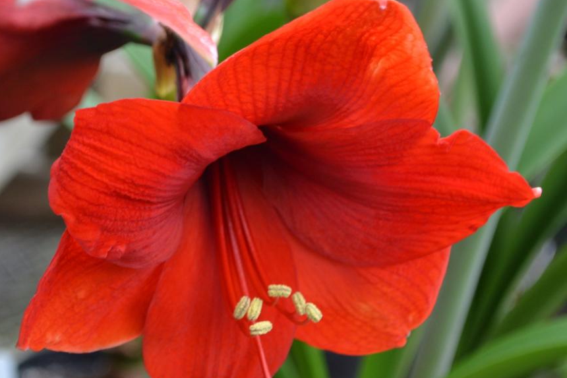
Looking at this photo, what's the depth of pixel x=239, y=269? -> Close to 35.8 cm.
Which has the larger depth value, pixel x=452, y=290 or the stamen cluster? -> Pixel x=452, y=290 is the farther one.
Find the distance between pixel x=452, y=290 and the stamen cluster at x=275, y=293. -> My estimate is 12.0 cm.
